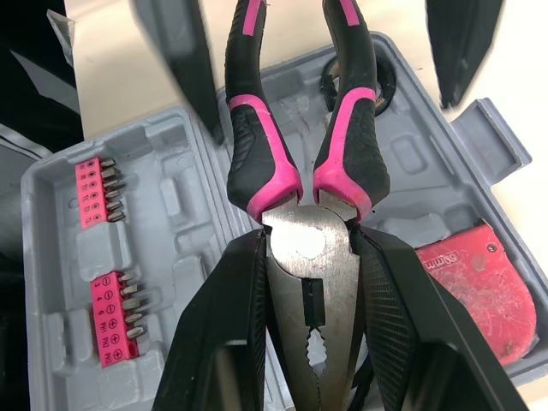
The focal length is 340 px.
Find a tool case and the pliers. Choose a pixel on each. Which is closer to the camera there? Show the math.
Tool case: at (175, 230), depth ≈ 19.6 cm
Pliers: at (312, 267), depth ≈ 8.2 cm
Compare the depths: 8.2 < 19.6
Closer: pliers
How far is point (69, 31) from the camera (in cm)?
28.5
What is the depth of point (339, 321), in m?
0.081
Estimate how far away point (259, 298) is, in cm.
7.0
